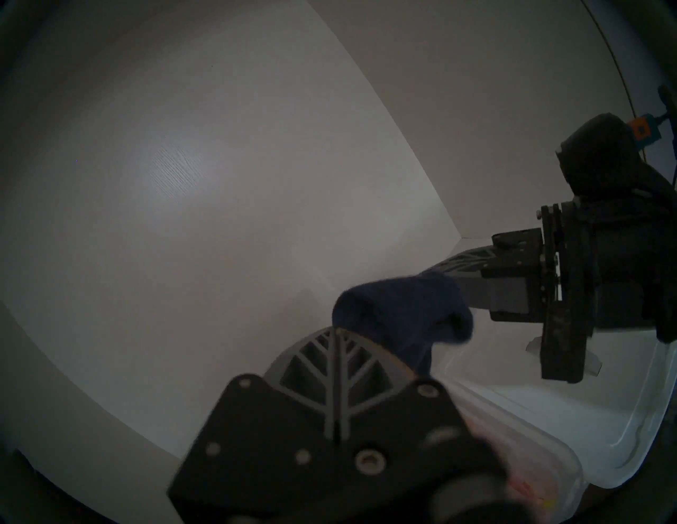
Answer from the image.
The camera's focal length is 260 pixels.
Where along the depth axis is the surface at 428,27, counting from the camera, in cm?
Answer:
42.3
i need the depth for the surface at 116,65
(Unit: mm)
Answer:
382
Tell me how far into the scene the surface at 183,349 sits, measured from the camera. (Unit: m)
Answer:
0.491
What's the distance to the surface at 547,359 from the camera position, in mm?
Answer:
93
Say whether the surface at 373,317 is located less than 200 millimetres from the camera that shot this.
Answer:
yep
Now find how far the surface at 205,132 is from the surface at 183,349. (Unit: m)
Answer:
0.442
